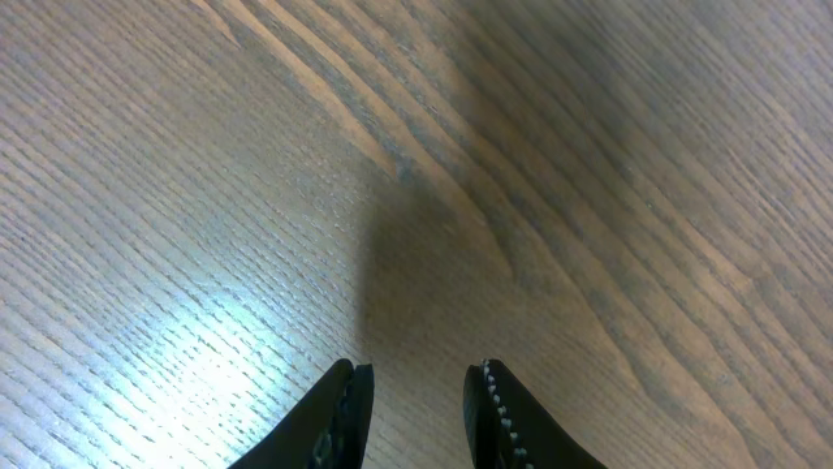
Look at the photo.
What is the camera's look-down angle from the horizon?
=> 81 degrees
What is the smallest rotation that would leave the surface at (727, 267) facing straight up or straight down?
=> 0 degrees
